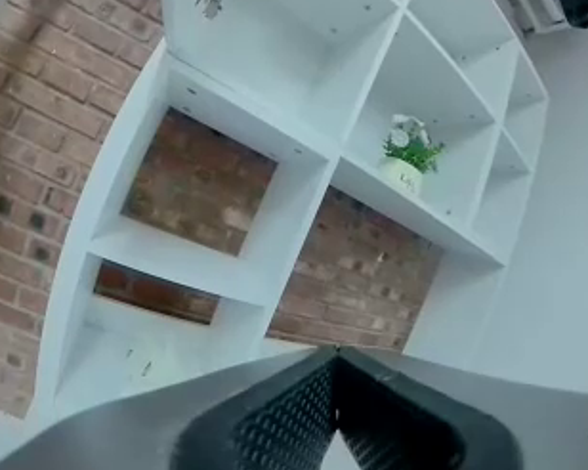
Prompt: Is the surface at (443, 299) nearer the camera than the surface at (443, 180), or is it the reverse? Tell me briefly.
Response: Closer: the surface at (443, 180)

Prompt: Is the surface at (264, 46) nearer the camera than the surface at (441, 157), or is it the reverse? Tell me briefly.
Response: Closer: the surface at (264, 46)

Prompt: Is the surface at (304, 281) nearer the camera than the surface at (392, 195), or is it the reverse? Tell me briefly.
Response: Closer: the surface at (392, 195)

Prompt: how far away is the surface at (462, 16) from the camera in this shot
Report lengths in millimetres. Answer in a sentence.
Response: It's roughly 622 mm from the lens.

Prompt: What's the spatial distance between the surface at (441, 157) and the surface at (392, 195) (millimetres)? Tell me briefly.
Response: Straight line: 315 mm.

